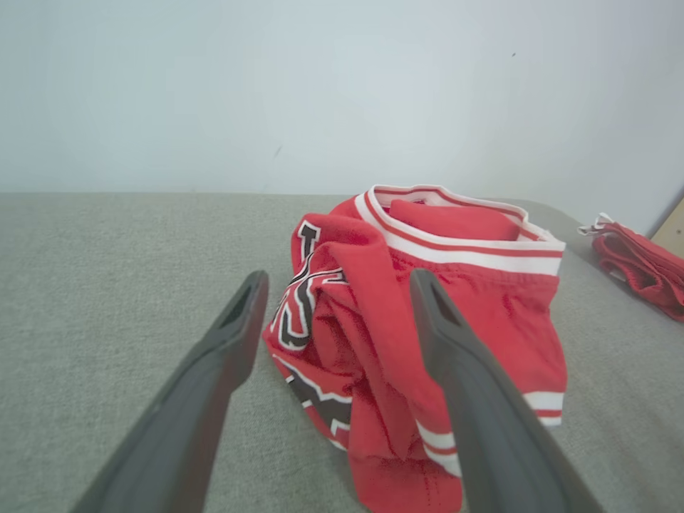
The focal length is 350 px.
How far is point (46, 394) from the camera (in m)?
0.164
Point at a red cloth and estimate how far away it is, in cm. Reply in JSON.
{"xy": [665, 278], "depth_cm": 34.7}
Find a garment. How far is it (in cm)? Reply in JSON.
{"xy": [338, 335], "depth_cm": 17.1}
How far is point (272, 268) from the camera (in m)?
0.272
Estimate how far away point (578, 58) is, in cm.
62.1
